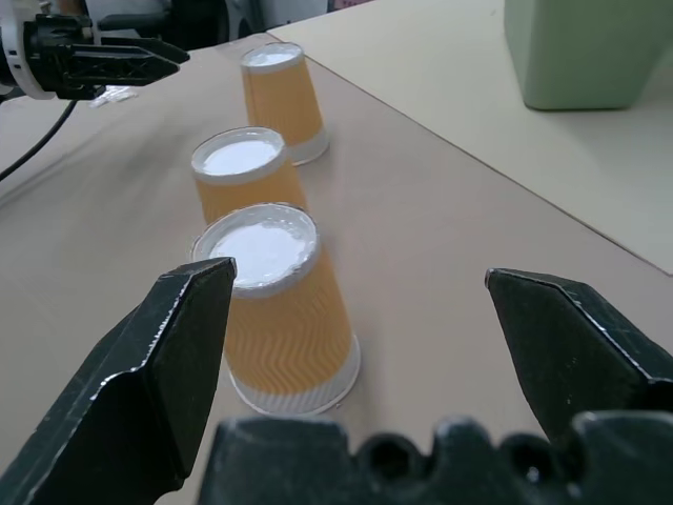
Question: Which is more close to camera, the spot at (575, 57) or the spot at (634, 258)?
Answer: the spot at (634, 258)

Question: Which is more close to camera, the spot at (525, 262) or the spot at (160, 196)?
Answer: the spot at (525, 262)

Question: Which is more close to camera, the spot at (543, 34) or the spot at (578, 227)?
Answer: the spot at (578, 227)

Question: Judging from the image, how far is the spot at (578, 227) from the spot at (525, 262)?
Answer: around 5.5 cm

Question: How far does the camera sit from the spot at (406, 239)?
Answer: around 29.5 cm

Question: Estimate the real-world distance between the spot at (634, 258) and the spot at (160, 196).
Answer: around 36.5 cm

